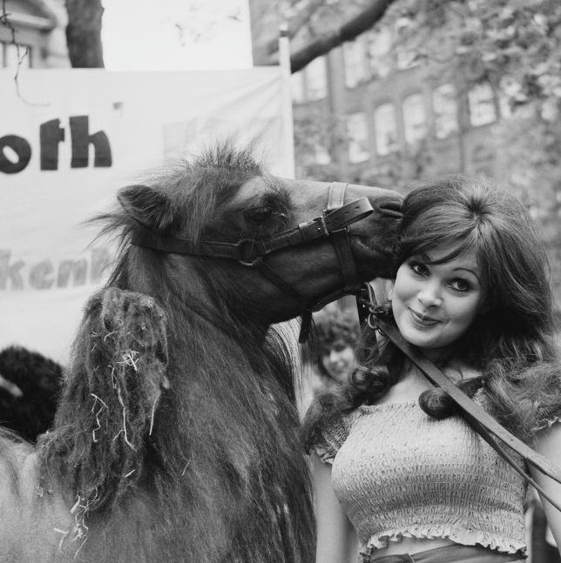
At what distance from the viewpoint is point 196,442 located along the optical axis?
7.95ft

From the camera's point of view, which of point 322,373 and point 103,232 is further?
point 322,373

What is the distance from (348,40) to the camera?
754 cm

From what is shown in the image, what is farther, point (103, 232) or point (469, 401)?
point (103, 232)

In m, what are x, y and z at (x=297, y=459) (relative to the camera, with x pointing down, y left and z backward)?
(0.41, -0.04, -2.63)

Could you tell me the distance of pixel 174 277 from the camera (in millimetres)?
2709

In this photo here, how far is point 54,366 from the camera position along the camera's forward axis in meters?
3.99

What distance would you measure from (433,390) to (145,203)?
918mm

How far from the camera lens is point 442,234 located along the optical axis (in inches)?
87.9

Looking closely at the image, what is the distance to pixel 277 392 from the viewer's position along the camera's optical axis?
107 inches

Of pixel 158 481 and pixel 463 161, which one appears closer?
pixel 158 481

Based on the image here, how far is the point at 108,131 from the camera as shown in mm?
4585

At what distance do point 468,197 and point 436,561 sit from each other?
72 cm

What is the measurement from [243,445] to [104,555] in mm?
398

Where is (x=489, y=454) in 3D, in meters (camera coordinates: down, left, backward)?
(0.33, -0.39, -2.13)

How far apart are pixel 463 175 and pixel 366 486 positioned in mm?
692

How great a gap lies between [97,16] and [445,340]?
13.5 feet

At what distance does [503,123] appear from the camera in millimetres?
13269

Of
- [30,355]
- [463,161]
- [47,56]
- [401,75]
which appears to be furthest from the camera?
[401,75]

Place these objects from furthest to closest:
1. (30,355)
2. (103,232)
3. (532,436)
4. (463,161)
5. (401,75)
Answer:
(401,75) → (463,161) → (30,355) → (103,232) → (532,436)

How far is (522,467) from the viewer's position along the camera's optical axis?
211 cm

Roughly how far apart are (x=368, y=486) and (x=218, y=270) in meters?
0.78

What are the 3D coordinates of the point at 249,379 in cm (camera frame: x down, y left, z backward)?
(23, 7, -263)
